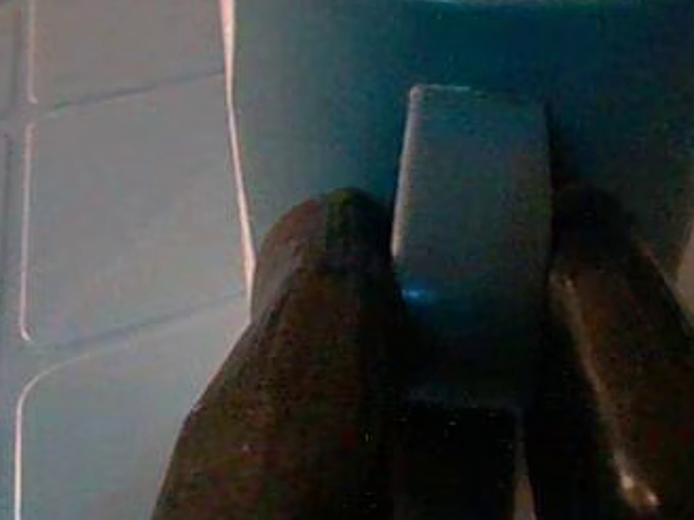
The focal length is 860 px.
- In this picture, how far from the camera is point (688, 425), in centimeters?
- 6.0 cm
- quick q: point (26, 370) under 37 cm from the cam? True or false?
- true
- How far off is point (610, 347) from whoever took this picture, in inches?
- 2.6 in
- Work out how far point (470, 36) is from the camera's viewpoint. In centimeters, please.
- 8.3 cm
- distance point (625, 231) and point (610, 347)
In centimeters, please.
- 1.7 cm
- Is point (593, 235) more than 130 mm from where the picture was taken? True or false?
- false
